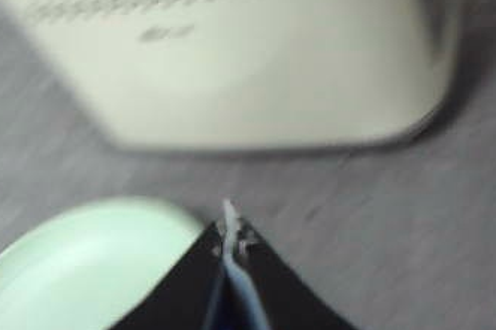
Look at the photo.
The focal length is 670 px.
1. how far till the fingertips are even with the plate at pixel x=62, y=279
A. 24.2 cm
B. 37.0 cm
A
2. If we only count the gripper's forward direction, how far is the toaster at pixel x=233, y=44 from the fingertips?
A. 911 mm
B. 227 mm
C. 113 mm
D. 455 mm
B
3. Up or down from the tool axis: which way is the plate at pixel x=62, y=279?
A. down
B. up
A
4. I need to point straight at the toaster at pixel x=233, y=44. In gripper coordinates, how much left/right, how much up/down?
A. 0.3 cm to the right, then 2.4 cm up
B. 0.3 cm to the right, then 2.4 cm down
B
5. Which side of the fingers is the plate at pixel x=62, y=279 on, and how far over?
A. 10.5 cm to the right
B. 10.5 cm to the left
B
